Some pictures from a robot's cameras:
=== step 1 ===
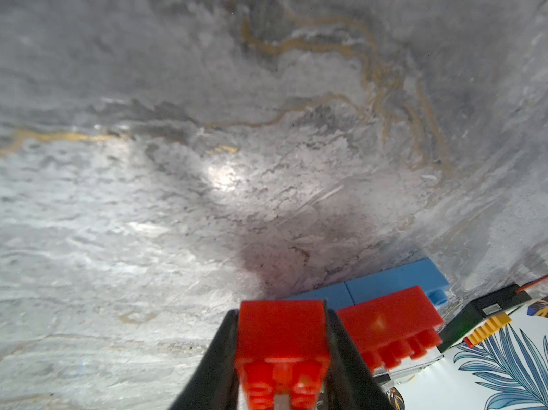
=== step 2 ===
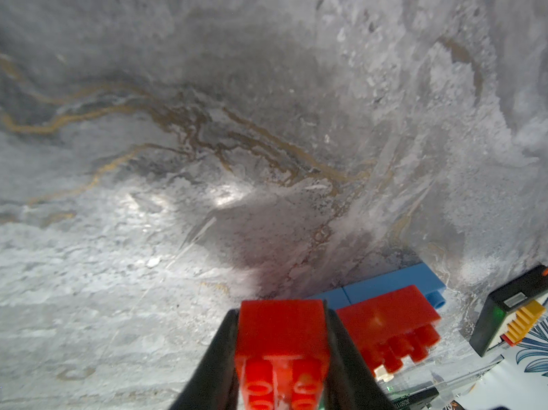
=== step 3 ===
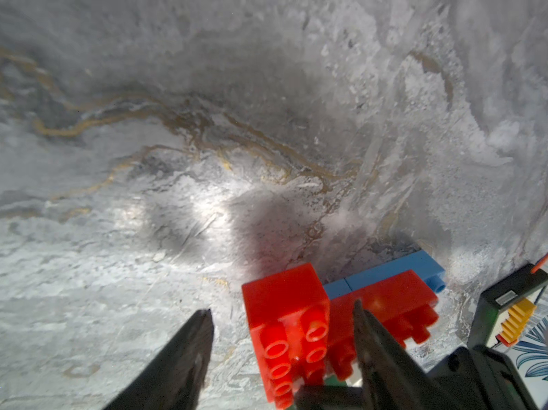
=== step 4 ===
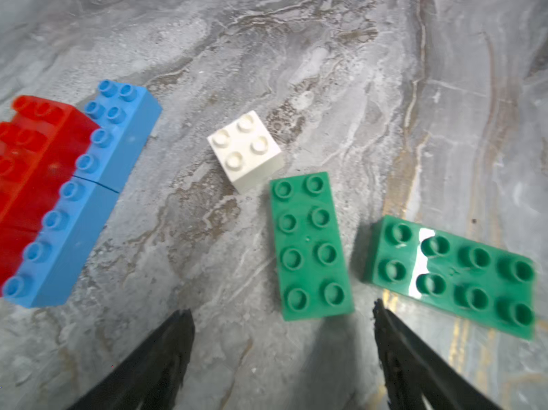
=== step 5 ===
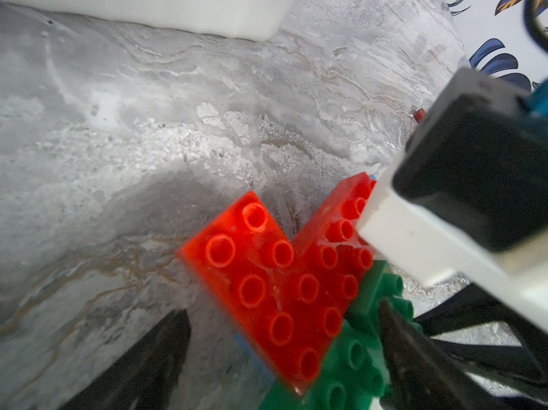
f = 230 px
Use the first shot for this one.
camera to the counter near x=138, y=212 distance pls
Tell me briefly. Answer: 74 millimetres from the camera.
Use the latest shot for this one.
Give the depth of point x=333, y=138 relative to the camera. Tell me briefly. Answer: 171 millimetres.
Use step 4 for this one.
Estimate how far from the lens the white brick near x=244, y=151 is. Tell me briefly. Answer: Looks like 125 millimetres.
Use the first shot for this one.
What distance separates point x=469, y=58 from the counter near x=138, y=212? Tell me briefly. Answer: About 112 millimetres.
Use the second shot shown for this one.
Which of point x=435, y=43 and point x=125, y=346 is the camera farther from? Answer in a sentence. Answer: Point x=125, y=346 is deeper.
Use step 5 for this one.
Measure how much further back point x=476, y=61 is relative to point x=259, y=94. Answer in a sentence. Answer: My estimate is 311 millimetres.
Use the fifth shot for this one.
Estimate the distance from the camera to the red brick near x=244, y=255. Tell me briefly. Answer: 84 millimetres or so.
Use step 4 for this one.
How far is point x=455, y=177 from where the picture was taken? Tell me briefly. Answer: Maybe 126 millimetres.
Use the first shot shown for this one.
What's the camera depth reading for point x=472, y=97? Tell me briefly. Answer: Somewhere near 76 millimetres.
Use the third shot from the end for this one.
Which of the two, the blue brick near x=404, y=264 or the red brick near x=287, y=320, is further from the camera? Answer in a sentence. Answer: That's the blue brick.
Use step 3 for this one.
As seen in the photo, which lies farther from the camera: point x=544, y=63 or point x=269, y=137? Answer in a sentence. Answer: Point x=544, y=63 is further away.
